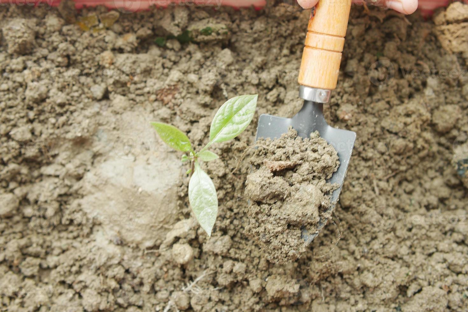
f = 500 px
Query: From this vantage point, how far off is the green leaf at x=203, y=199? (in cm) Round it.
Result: 34cm
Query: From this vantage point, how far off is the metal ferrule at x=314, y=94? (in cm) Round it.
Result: 36cm
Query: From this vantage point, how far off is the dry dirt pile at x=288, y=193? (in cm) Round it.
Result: 35cm
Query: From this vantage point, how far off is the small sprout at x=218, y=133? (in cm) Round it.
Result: 35cm
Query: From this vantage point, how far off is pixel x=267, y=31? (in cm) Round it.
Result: 41cm
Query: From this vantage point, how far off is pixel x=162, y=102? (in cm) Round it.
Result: 41cm
